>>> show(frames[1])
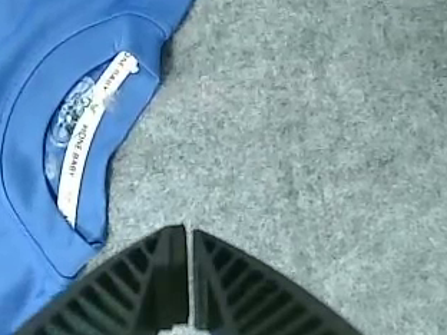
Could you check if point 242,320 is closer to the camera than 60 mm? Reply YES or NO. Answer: NO
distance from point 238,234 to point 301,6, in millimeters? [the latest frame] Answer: 99 mm
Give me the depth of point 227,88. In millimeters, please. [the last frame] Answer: 272 mm
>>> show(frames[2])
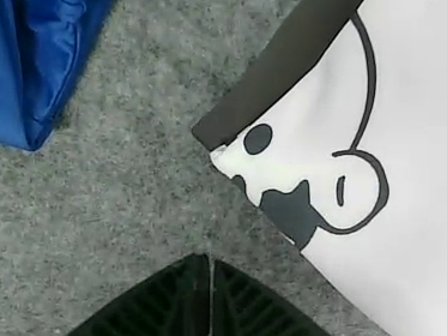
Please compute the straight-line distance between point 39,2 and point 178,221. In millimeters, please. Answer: 105 mm
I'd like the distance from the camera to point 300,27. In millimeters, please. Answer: 181 mm
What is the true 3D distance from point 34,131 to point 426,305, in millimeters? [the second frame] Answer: 159 mm
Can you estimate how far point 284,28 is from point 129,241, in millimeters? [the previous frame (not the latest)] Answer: 112 mm
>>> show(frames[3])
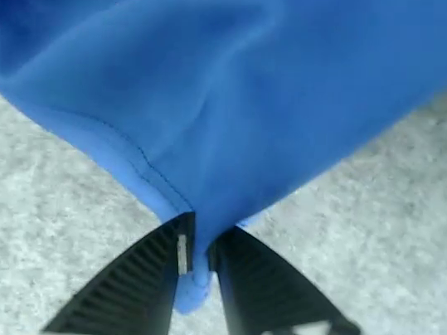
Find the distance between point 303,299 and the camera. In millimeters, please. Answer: 91 mm
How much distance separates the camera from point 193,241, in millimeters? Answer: 126 mm
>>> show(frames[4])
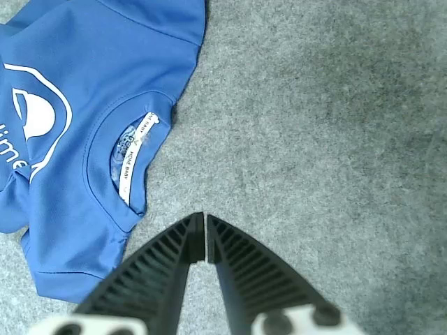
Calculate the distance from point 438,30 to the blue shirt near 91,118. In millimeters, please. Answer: 260 mm
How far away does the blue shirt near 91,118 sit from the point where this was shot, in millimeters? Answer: 249 mm
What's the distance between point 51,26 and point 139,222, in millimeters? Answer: 167 mm
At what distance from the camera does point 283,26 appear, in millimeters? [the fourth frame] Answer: 232 mm
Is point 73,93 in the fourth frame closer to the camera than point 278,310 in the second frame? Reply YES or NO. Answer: NO
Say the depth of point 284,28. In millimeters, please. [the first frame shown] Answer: 266 mm
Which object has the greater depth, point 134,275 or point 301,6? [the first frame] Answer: point 301,6
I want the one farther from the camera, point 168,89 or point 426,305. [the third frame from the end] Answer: point 168,89
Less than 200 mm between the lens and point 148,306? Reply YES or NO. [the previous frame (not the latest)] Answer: YES
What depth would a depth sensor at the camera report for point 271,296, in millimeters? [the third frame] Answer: 93 mm
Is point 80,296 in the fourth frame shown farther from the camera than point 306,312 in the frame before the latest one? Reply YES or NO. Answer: YES
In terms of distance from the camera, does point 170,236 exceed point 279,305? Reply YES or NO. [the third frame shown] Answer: YES
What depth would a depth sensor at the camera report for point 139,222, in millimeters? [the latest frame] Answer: 265 mm
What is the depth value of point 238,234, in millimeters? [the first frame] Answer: 278 mm
